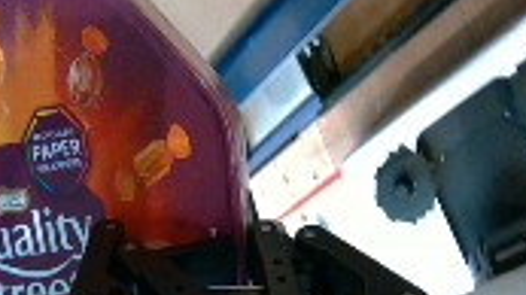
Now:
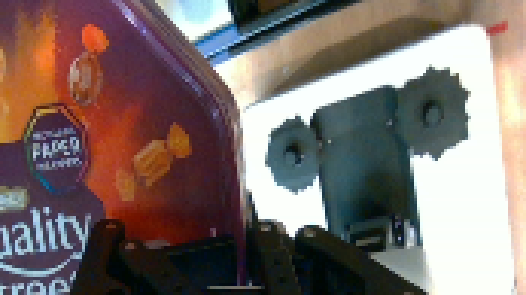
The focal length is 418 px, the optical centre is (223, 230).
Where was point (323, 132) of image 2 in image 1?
[433, 152]
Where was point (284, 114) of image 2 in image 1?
[387, 148]
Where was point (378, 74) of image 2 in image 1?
[483, 70]
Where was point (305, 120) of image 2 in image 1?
[411, 146]
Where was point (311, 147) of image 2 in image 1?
[423, 171]
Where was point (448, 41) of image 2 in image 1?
out of view
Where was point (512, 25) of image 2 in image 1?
out of view
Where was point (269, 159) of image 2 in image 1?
[379, 199]
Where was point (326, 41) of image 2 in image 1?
[416, 58]
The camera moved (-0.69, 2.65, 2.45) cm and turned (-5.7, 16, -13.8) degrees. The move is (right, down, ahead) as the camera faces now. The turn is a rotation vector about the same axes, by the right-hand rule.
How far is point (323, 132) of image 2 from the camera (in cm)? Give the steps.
In image 1: (433, 152)
Lens distortion: too large to triangulate
Depth by eye ~ 89.9 cm
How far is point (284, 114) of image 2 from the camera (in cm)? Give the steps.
In image 1: (387, 148)
Lens distortion: too large to triangulate
Depth by eye ~ 91.1 cm
